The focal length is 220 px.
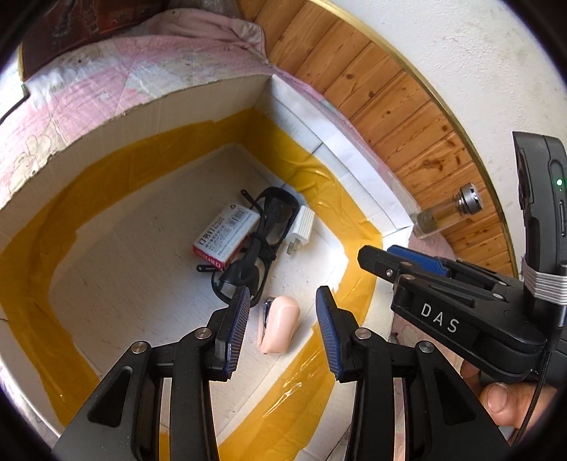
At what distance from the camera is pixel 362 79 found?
381mm

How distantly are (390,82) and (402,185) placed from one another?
0.876ft

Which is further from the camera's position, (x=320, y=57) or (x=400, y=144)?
(x=400, y=144)

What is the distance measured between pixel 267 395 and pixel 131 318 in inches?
5.69

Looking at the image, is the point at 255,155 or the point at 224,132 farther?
the point at 255,155

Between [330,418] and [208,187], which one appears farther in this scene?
[208,187]

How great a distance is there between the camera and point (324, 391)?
12.8 centimetres

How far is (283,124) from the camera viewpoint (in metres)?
0.21

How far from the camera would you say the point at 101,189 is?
12.2cm

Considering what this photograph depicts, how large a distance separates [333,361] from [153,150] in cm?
18.5

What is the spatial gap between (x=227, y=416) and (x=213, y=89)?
29.6cm

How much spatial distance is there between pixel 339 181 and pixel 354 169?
0.081 ft

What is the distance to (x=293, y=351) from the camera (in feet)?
0.66

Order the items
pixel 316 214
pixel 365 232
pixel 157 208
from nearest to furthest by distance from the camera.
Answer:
1. pixel 157 208
2. pixel 365 232
3. pixel 316 214

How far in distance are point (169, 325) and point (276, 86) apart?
0.26 metres

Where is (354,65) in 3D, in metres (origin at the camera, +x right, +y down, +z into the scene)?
(0.166, -0.383, 0.362)

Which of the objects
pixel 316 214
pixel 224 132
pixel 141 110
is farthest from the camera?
pixel 316 214

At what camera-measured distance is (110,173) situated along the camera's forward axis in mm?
118

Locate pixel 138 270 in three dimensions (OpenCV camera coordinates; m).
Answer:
(-0.134, 0.033, 0.172)

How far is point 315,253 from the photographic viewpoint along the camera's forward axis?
27.8 cm

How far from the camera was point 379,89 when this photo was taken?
379mm

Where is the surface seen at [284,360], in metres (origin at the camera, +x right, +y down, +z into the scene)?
(0.003, 0.131, 0.201)

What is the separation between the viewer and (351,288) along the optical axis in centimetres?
21.9
